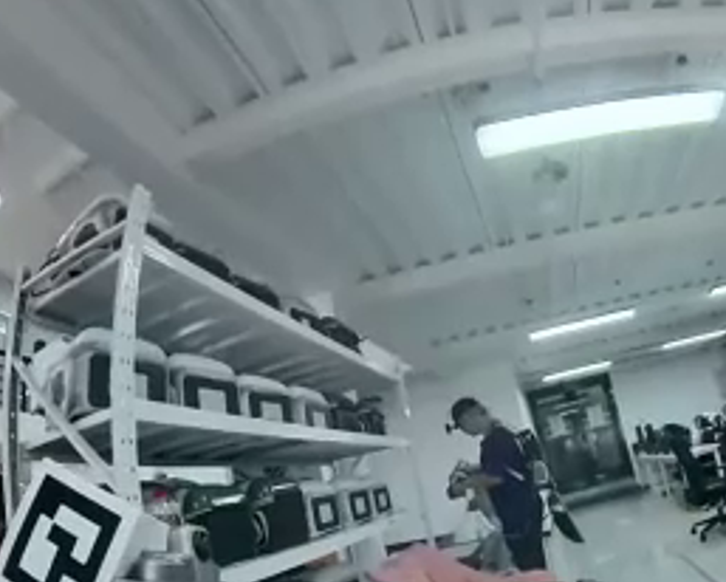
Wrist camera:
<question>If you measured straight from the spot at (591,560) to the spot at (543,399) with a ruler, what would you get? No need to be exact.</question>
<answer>I get 2.0 m.</answer>
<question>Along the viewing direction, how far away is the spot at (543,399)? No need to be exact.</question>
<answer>4.6 m from the camera.</answer>
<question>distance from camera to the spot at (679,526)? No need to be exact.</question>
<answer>3.0 m or so.</answer>
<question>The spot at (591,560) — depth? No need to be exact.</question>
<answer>Around 3.1 m.</answer>
